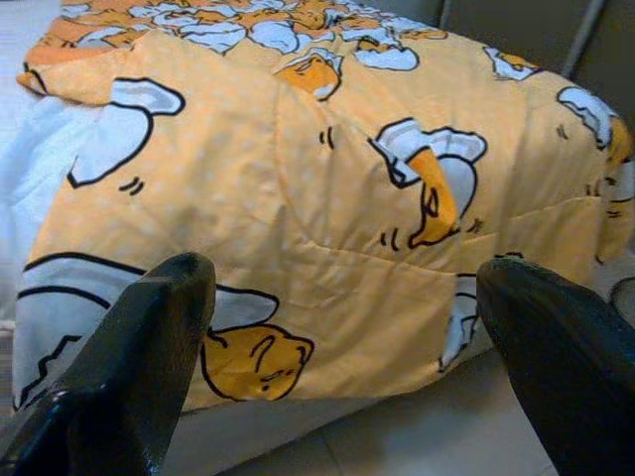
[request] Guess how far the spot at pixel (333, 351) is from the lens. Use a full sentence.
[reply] The distance between the camera and the spot at pixel (333, 351) comes out to 50.2 cm.
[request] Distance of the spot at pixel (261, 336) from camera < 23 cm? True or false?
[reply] False.
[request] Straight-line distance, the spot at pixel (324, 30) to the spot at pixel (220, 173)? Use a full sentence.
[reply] Between the spot at pixel (324, 30) and the spot at pixel (220, 173), the distance is 57.6 cm.
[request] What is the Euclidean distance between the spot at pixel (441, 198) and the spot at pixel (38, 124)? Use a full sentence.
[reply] As the crow flies, the spot at pixel (441, 198) to the spot at pixel (38, 124) is 47.4 cm.
